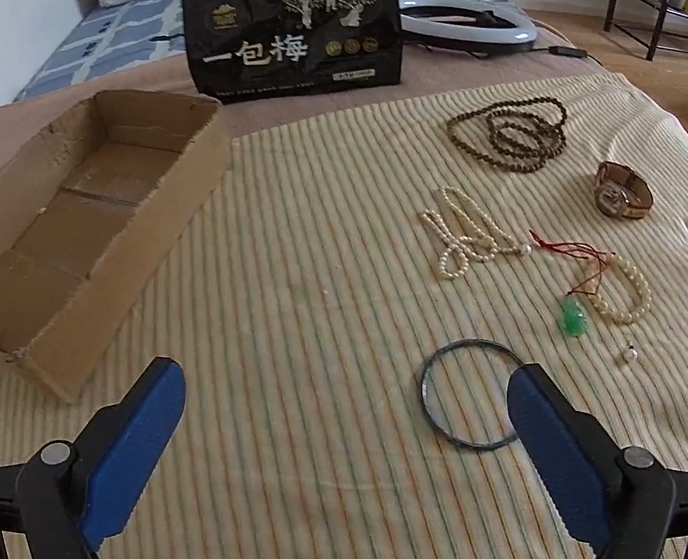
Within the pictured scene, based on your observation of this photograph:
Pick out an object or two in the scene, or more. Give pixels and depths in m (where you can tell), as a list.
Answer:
- black snack bag [295, 26]: 0.403 m
- brown-strap watch [622, 191]
- striped cloth [313, 254]: 0.299 m
- pearl necklace [463, 241]
- cream bead bracelet [624, 289]
- dark bangle [472, 394]

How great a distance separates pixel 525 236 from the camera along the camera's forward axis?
307 millimetres

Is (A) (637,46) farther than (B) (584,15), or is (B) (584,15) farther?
(B) (584,15)

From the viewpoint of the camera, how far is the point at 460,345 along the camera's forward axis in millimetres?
253

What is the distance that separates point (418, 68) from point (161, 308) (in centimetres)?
41.5

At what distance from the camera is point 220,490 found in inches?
8.05

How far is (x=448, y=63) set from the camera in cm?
49.5

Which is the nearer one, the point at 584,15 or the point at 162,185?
the point at 162,185

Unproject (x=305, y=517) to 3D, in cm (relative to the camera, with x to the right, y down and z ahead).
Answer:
(-1.9, 12.2, 19.6)

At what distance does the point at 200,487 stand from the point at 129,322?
0.12 metres

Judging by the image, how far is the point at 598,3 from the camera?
5.345ft

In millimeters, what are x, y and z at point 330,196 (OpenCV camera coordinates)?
(-11, -65, 336)

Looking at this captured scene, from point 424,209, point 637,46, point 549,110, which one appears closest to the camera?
point 424,209

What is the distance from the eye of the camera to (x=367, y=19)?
1.320 ft

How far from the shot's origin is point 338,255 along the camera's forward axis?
0.30m

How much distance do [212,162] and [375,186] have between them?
13.3cm

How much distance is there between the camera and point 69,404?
0.23 metres

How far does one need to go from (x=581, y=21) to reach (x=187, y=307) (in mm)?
2224
